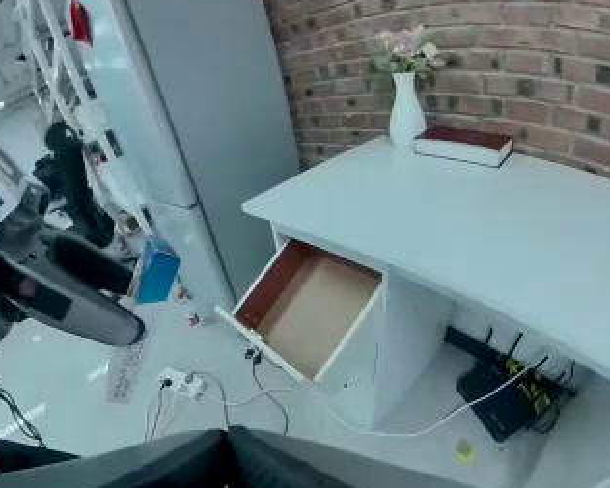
Checking: how far is the surface at (184, 41) from the surface at (454, 259)? Use inches. Just the number.
38.2
Checking: how far is the surface at (458, 271) from the surface at (246, 186)? Use inches. Just the number.
34.5
Judging from the image, how far is the surface at (190, 78) from the surface at (178, 180)? Use inches. Just the number.
13.7
Say the depth of the surface at (458, 271). Use inches. Just the number.
17.4
distance camera the surface at (190, 78)
Use inches. Just the number.
33.8
Please report the distance between the lens and the surface at (184, 41). Use inches. Just the number.
31.8
Is the surface at (194, 139) set back farther from the camera than the surface at (246, 186)?
no
